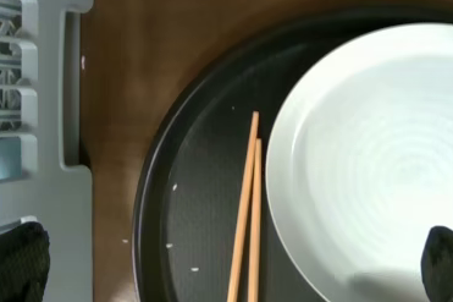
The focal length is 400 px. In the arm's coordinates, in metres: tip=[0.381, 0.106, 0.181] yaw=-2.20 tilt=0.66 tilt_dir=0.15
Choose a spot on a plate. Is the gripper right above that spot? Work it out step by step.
Plate: at (438, 131)
Where the gripper would land: (371, 161)
Offset right in the image ≈ 0.040 m
Offset up in the image ≈ 0.020 m
Image right, in the arm's axes = (cos(yaw), sin(yaw)) = (cos(-2.20), sin(-2.20)) = (-0.589, -0.808)
Image up, in the arm's axes = (-sin(yaw), cos(yaw)) = (0.808, -0.589)
Move = offset right · image right + offset up · image up = 0.040 · (-0.589, -0.808) + 0.020 · (0.808, -0.589) = (-0.007, -0.044) m
New position = tip + move = (0.381, 0.106) + (-0.007, -0.044) = (0.374, 0.062) m
Length of the move = √((-0.007)² + (-0.044)²) = 0.045 m
Lined up (within 0.02 m)? 0.045 ≥ 0.02, so no
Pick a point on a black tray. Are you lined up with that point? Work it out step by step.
Black tray: at (192, 170)
Where the gripper would land: (371, 161)
Offset right in the image ≈ -0.142 m
Offset up in the image ≈ -0.018 m
Image right, in the arm's axes = (cos(yaw), sin(yaw)) = (cos(-2.20), sin(-2.20)) = (-0.589, -0.808)
Image up, in the arm's axes = (-sin(yaw), cos(yaw)) = (0.808, -0.589)
Move = offset right · image right + offset up · image up = -0.142 · (-0.589, -0.808) + (-0.018) · (0.808, -0.589) = (0.069, 0.125) m
New position = tip + move = (0.381, 0.106) + (0.069, 0.125) = (0.450, 0.231) m
Length of the move = √(0.069² + 0.125²) = 0.143 m
Lined up (within 0.02 m)? 0.143 ≥ 0.02, so no
